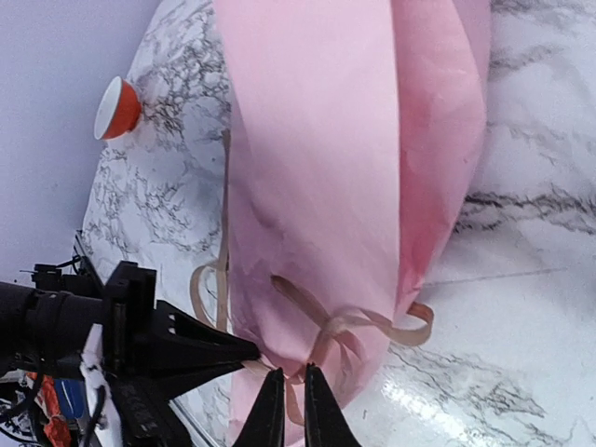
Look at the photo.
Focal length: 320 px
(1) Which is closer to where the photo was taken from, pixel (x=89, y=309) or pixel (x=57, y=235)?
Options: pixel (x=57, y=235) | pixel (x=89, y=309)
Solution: pixel (x=89, y=309)
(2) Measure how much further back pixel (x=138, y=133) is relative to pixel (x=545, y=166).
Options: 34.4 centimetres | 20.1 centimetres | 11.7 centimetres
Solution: 34.4 centimetres
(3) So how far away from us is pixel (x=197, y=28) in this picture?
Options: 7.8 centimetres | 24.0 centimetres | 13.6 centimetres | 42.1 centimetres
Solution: 42.1 centimetres
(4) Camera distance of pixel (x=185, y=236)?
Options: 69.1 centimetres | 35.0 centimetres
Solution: 35.0 centimetres
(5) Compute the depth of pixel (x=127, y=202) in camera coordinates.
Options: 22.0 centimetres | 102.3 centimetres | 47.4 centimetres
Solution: 47.4 centimetres
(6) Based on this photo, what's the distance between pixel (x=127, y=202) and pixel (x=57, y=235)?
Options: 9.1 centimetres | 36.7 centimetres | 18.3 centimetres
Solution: 36.7 centimetres
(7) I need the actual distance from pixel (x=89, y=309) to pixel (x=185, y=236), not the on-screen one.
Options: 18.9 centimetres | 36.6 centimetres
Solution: 18.9 centimetres
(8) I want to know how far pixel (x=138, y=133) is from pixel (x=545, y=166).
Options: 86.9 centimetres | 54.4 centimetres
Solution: 54.4 centimetres
